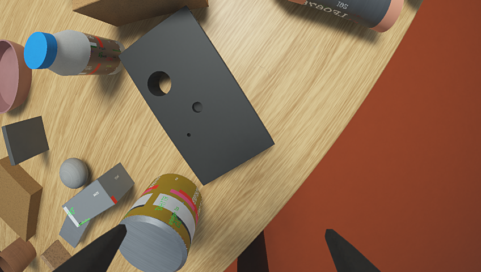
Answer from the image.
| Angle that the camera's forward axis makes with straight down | 13 deg |
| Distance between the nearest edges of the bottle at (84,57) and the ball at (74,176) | 12 cm |
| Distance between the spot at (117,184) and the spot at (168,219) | 11 cm |
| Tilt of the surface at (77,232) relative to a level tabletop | 0 deg |
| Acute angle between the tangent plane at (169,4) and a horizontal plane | 90 deg |
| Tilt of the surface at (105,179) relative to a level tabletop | 90 deg |
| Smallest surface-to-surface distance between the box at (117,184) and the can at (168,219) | 2 cm |
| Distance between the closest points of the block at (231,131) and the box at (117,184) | 9 cm |
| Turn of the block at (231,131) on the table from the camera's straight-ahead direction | 33 deg |
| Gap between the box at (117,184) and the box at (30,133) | 8 cm |
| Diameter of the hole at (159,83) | 3 cm |
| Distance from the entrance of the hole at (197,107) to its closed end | 1 cm |
